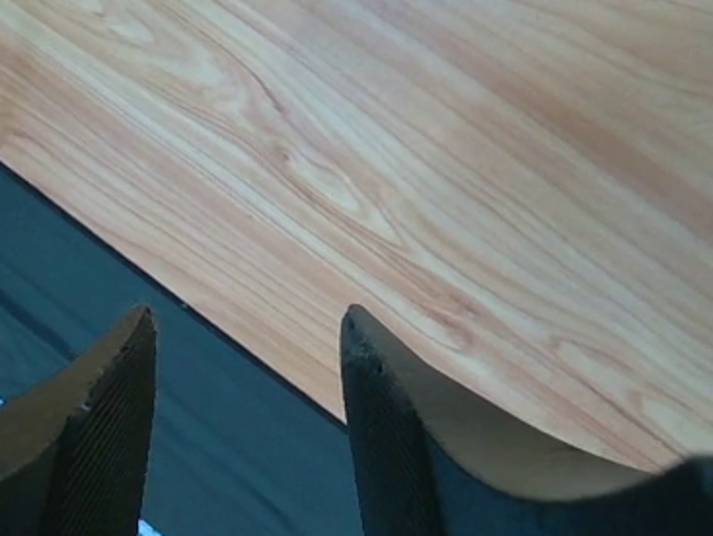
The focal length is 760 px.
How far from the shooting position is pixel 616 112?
0.18 meters

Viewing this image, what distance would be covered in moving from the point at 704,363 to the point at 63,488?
17.1 cm

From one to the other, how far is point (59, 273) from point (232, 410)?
85mm

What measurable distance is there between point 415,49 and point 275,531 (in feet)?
0.64

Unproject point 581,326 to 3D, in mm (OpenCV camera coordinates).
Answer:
(58, 15, 209)

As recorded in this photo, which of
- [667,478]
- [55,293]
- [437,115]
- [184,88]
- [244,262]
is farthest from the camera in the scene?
[55,293]

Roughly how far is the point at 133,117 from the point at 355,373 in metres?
0.15

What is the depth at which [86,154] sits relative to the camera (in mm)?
251

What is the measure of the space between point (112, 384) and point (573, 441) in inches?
6.31

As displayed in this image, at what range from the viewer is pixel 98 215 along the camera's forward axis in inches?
10.35

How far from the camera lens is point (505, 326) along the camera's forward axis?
0.714ft

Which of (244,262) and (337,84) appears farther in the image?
(244,262)

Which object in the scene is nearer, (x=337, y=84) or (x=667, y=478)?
(x=667, y=478)

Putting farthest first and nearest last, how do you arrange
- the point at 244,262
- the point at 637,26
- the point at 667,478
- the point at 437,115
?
the point at 244,262 → the point at 437,115 → the point at 637,26 → the point at 667,478

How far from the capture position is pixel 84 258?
27.3 centimetres

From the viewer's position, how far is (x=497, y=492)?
0.06 m

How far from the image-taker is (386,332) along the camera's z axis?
0.13 metres

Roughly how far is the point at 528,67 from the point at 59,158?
0.17 meters

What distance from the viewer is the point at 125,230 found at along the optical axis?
0.26 m

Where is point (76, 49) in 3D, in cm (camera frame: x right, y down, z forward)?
(-9.0, -7.1, 23.2)

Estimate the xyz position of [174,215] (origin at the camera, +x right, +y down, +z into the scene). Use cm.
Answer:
(-6.1, -1.8, 24.8)

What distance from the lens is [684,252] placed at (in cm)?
18.9

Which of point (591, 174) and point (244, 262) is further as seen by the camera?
point (244, 262)
